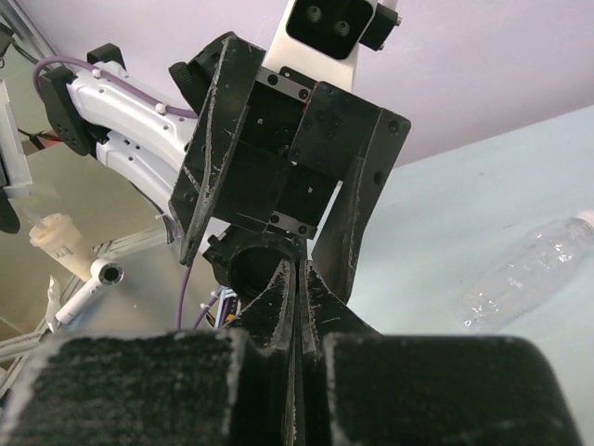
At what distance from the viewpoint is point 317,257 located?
197mm

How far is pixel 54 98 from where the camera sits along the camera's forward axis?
40.0cm

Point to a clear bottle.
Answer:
[529,273]

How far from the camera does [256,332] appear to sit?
0.251 feet

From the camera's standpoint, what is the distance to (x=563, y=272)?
436 mm

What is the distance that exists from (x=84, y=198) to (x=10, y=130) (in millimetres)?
418

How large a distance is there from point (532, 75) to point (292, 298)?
78.9 cm

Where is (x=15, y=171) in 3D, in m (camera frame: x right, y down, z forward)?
(-0.441, -0.083, 0.553)

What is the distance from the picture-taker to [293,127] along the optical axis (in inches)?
8.42

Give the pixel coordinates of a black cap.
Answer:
[243, 271]

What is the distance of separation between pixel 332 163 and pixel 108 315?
2.241 ft

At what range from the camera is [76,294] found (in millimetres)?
764

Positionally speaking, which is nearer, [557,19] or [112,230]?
[557,19]

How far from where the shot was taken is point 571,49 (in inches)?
25.68

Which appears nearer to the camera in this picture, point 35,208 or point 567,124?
point 567,124

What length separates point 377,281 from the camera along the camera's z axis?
0.54 metres

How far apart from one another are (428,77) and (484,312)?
18.09 inches

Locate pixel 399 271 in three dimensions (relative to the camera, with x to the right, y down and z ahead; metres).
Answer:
(0.145, 0.068, 0.534)

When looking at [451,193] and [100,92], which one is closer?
[100,92]
